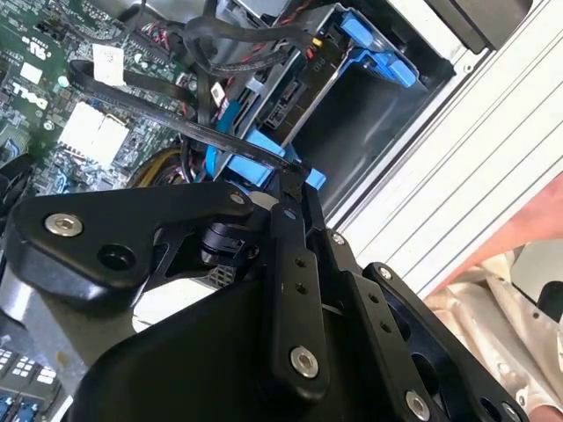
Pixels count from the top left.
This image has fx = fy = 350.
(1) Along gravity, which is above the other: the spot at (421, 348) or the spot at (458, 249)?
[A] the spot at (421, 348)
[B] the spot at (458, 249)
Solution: A
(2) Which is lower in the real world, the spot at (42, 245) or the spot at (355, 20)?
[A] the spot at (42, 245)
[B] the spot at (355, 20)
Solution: B
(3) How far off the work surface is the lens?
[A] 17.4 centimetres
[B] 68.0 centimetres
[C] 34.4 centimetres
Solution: C
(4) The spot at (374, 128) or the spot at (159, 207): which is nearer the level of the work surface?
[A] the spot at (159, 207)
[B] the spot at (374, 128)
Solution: B
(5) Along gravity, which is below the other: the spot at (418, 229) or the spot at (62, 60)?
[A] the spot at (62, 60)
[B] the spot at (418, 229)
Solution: B
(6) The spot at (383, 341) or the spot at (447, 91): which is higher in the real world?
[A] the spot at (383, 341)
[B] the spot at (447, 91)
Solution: A
